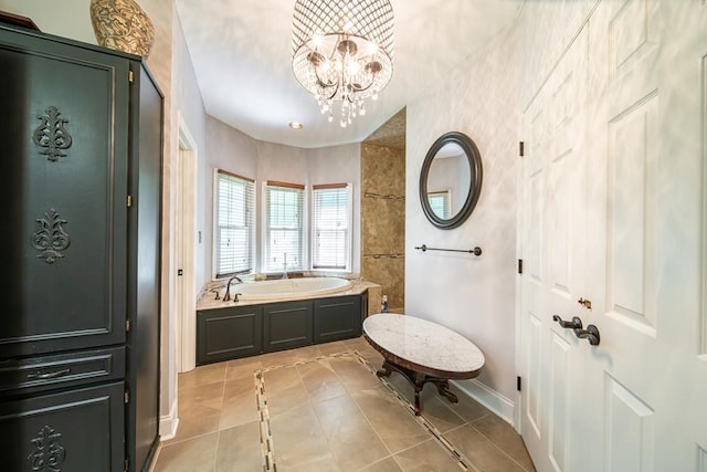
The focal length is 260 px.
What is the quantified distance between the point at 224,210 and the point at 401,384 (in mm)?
2962

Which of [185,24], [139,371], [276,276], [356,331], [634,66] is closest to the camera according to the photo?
[634,66]

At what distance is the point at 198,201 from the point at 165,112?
4.39 ft

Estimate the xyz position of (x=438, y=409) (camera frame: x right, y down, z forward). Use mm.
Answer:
(626, 1284, 1906)

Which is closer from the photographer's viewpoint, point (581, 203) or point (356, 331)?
point (581, 203)

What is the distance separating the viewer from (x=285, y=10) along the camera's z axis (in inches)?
66.6

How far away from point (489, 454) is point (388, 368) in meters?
0.95

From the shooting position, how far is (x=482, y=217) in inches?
79.5

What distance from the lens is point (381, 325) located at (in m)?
2.40

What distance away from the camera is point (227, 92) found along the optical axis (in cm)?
269

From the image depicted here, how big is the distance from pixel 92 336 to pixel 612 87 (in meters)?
2.14

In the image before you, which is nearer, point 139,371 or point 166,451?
point 139,371

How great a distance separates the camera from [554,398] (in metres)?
1.21

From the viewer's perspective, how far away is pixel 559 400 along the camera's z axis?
116cm

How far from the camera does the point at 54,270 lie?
100cm

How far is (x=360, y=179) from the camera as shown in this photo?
4.14 metres

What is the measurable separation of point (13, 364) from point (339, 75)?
1.98 metres

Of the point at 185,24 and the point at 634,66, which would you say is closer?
the point at 634,66

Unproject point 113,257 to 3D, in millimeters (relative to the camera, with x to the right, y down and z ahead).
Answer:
(-1013, 89, 1086)

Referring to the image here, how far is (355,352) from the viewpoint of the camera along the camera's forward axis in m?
2.89

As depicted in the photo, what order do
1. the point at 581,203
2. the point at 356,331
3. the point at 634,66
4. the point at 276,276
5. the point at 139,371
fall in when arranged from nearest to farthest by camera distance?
1. the point at 634,66
2. the point at 581,203
3. the point at 139,371
4. the point at 356,331
5. the point at 276,276

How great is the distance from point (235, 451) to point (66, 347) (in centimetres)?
106

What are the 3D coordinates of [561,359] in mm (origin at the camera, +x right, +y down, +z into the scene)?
(934, 555, 1155)
